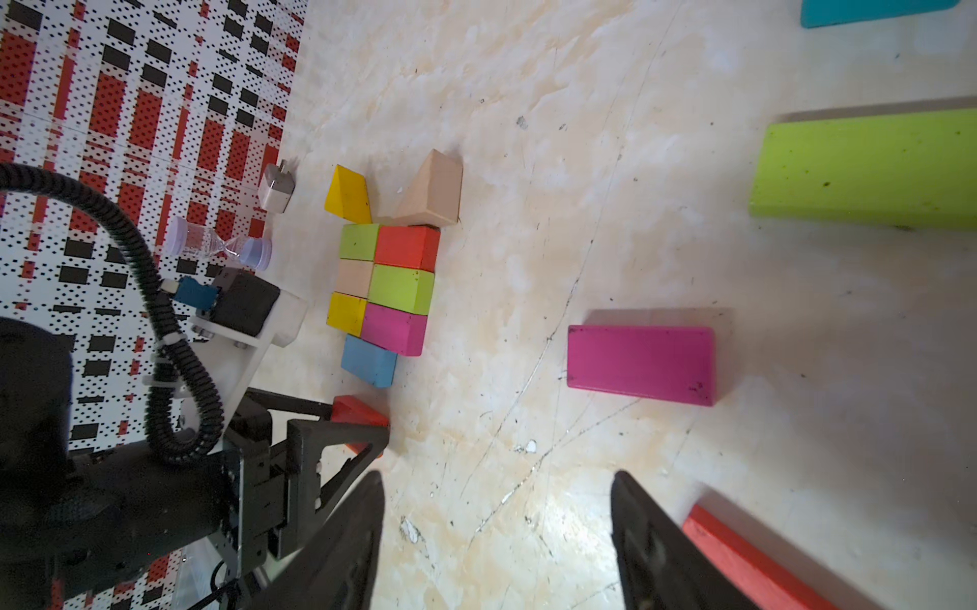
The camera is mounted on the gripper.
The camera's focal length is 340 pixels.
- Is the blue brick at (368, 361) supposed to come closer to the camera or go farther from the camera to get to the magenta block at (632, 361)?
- Closer.
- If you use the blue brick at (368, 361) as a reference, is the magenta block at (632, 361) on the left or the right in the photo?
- Right.
